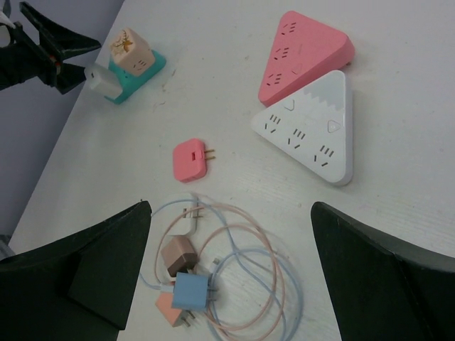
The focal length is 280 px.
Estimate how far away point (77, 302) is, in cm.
8.1
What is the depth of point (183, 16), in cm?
58.6
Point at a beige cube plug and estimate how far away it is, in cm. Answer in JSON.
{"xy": [131, 53], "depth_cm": 49.5}
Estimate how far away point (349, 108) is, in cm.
32.2
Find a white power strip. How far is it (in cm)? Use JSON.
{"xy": [308, 124], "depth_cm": 33.8}
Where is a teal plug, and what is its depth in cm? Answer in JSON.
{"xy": [130, 83], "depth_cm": 56.6}
